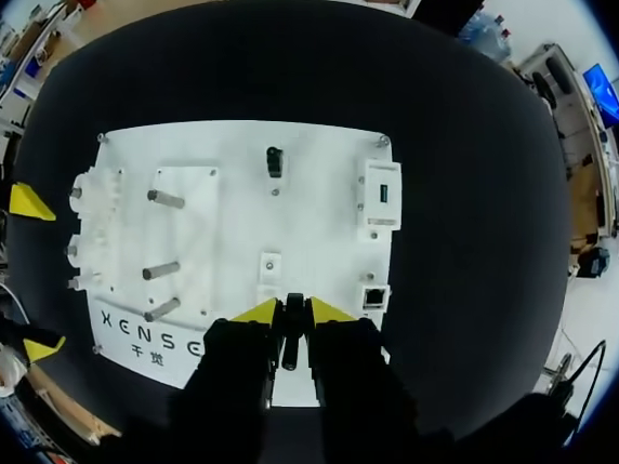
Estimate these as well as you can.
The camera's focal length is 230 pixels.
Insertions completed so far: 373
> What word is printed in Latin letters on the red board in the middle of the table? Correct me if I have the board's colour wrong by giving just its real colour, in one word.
White
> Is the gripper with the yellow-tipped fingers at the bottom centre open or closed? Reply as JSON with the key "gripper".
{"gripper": "closed"}
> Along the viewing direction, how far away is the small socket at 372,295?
15.3 cm.
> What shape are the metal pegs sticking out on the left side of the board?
They are cylindrical, like short round rods.
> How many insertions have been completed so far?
373 insertions
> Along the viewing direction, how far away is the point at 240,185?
16.3 cm.
